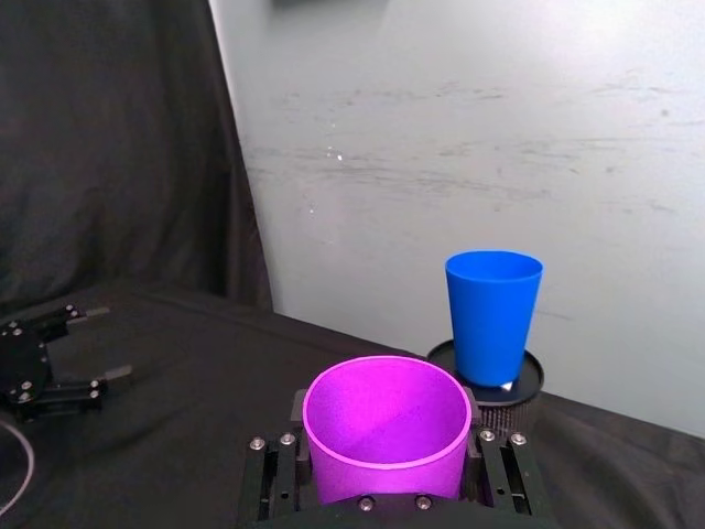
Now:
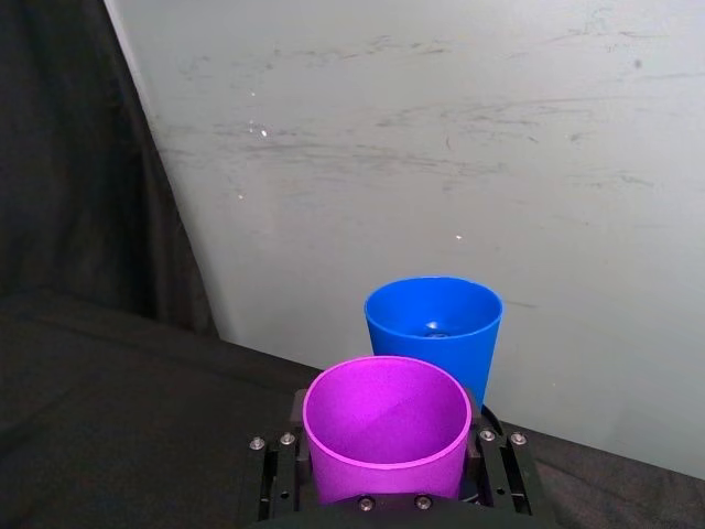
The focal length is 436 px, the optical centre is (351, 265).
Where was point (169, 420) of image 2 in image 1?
[264, 371]
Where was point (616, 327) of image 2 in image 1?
[644, 340]
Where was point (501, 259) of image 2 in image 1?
hidden
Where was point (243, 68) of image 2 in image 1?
[328, 104]
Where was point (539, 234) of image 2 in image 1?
[576, 252]
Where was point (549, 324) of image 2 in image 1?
[583, 335]
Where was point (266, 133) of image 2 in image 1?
[341, 158]
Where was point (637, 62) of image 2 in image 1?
[664, 111]
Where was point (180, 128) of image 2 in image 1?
[265, 150]
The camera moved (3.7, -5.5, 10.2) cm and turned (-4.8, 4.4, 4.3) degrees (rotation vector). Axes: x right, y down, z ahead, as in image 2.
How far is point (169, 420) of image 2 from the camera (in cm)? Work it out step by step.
Match in image 1: (264, 371)
Lens distortion: small
Corrected for the turn = (264, 371) rotated by (4.8, -4.4, -4.3) degrees = (237, 342)
Parallax in y = 342 − 420 = -78 px
Pixels from centre = 342 − 265 = 77 px
Depth = (focal length × move down − pixels from centre × move ahead) / parallax = (436 × (-5.5) − 77 × 10.2) / (-78) = (-2398 − 785.4) / (-78) = -3183.4 / (-78) = 40.8 cm
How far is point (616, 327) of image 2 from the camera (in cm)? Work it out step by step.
Match in image 1: (644, 340)
Lens distortion: small
Corrected for the turn = (644, 340) rotated by (4.8, -4.4, -4.3) degrees = (599, 281)
Parallax in y = 281 − 327 = -46 px
Pixels from centre = 281 − 265 = 16 px
Depth = (focal length × move down − pixels from centre × move ahead) / parallax = (436 × (-5.5) − 16 × 10.2) / (-46) = (-2398 − 163.2) / (-46) = -2561.2 / (-46) = 55.7 cm
